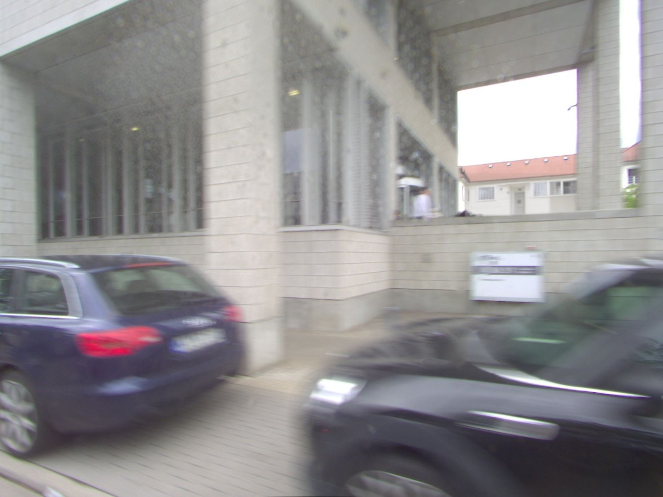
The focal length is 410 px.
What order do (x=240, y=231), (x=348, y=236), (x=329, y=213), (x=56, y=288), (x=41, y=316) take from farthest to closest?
1. (x=329, y=213)
2. (x=348, y=236)
3. (x=240, y=231)
4. (x=56, y=288)
5. (x=41, y=316)

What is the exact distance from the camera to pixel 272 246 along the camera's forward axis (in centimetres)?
511

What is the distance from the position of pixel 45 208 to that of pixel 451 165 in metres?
15.5

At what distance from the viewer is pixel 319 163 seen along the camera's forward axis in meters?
7.76

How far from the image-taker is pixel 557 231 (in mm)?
8297

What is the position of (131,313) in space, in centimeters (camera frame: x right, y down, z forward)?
(-194, 61, 385)

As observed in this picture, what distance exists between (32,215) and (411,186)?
10.2 meters

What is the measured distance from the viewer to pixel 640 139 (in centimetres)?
800

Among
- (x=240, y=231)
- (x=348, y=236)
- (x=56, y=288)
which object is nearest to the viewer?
(x=56, y=288)

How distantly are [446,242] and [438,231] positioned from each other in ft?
0.98

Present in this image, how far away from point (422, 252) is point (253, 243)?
18.2 ft

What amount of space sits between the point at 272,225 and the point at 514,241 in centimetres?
571

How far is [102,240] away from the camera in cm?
973

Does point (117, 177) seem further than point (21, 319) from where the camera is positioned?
Yes

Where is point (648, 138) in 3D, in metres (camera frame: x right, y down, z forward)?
(5.76, -1.92, 7.71)

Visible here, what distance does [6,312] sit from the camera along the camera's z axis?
11.7 feet

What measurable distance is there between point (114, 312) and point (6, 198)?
20.4 ft

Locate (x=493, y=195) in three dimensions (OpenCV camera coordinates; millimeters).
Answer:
(25508, -8050, 65727)

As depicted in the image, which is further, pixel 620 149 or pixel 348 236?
pixel 620 149

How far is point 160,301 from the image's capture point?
394 cm

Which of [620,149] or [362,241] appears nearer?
[362,241]

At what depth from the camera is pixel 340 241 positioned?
7056 millimetres

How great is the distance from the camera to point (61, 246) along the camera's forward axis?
10.5m
